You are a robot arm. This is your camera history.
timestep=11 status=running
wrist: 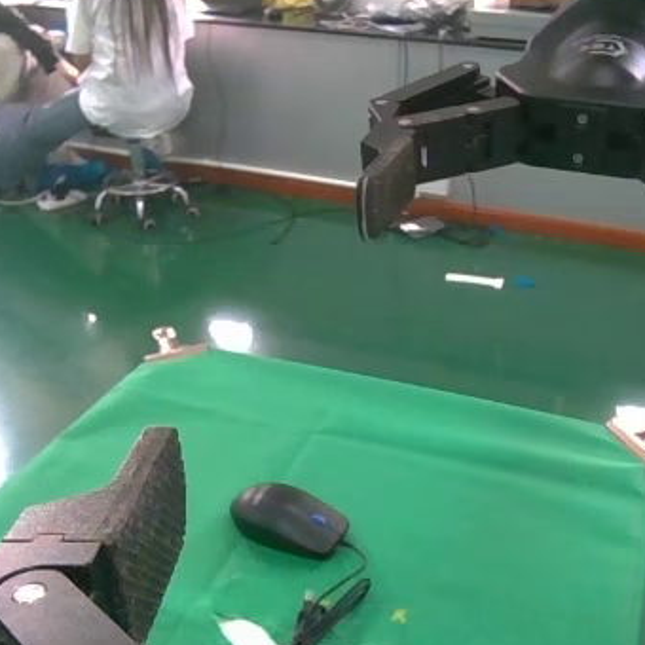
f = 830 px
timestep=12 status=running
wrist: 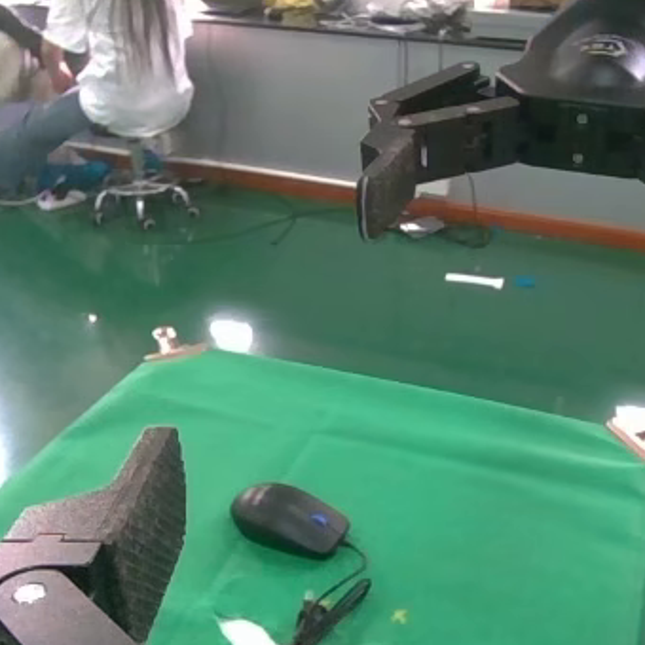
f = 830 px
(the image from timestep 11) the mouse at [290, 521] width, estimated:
2in
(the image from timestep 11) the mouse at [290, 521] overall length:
4in
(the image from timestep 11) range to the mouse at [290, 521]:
27in
